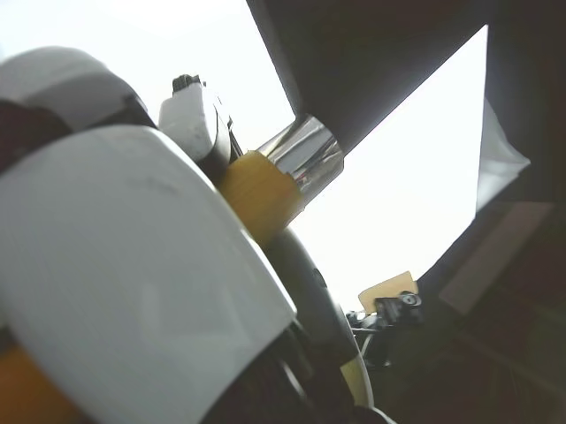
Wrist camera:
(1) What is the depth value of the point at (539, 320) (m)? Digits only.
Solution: 2.01
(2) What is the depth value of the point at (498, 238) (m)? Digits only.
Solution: 2.10
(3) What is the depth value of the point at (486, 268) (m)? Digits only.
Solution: 2.07
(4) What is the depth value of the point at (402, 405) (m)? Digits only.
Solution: 2.15
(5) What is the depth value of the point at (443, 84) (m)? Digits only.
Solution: 0.43
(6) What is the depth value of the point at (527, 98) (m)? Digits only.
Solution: 0.53
